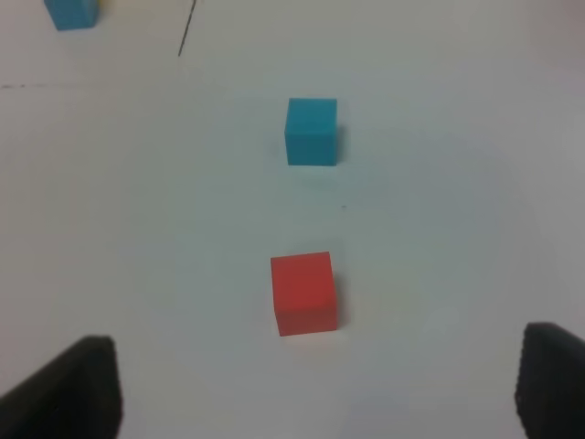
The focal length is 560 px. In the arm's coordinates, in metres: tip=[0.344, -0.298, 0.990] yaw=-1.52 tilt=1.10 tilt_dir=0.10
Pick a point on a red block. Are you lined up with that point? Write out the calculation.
Red block: pixel (304, 293)
Going straight down, the gripper lands: below the image
Error right in the image ~ -0.004 m
Error up in the image ~ 0.139 m
Image right, in the arm's axes = (cos(yaw), sin(yaw)) = (cos(-1.52), sin(-1.52)) = (0.051, -0.999)
Image up, in the arm's axes = (-sin(yaw), cos(yaw)) = (0.999, 0.051)
Move = error right * image right + error up * image up = -0.004 * (0.051, -0.999) + 0.139 * (0.999, 0.051) = (0.139, 0.011) m
New position = tip + move = (0.344, -0.298) + (0.139, 0.011) = (0.483, -0.287) m
Distance to move = sqrt(0.139**2 + 0.011**2) = 0.139 m
Lined up (within 0.02 m)? 0.139 >= 0.02, so no
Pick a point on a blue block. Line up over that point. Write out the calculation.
Blue block: pixel (310, 133)
Going straight down, the gripper lands: below the image
Error right in the image ~ 0.005 m
Error up in the image ~ 0.283 m
Image right, in the arm's axes = (cos(yaw), sin(yaw)) = (cos(-1.52), sin(-1.52)) = (0.051, -0.999)
Image up, in the arm's axes = (-sin(yaw), cos(yaw)) = (0.999, 0.051)
Move = error right * image right + error up * image up = 0.005 * (0.051, -0.999) + 0.283 * (0.999, 0.051) = (0.283, 0.009) m
New position = tip + move = (0.344, -0.298) + (0.283, 0.009) = (0.627, -0.289) m
Distance to move = sqrt(0.283**2 + 0.009**2) = 0.283 m
Already lined up (within 0.02 m)? 0.283 >= 0.02, so no
